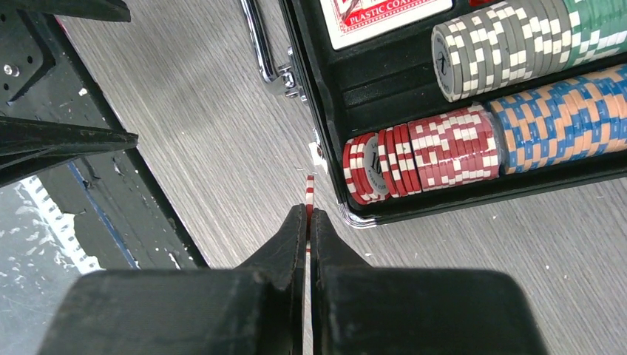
1. Give me the depth of point column 106, row 177. I need it in cm.
28.1
2. Out of point column 522, row 233 and point column 106, row 35, which one is the farther away?
point column 106, row 35
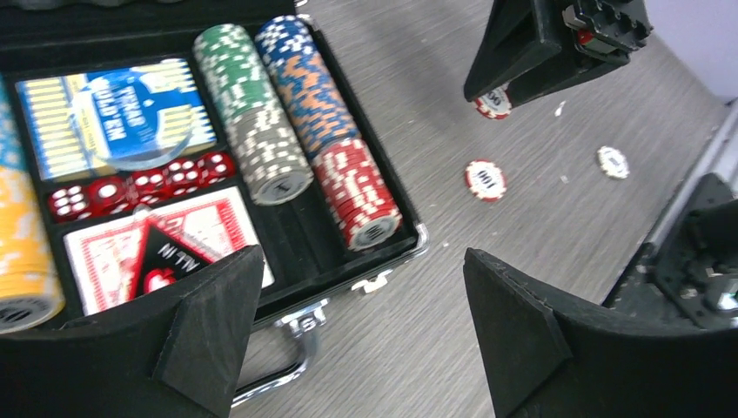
3. Give me the depth of point column 289, row 67. I need it in cm.
25.7
4. Out of point column 252, row 218 and point column 536, row 74, which one is the farther away?
point column 536, row 74
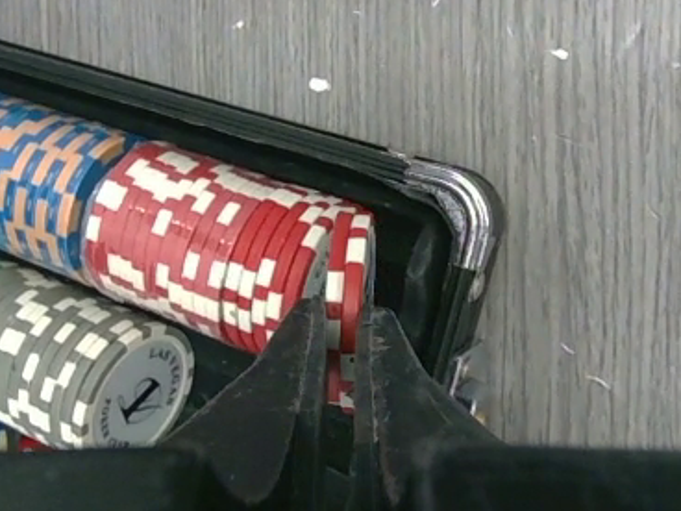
5. Give me the depth of point column 221, row 267. I need it in cm.
17.1
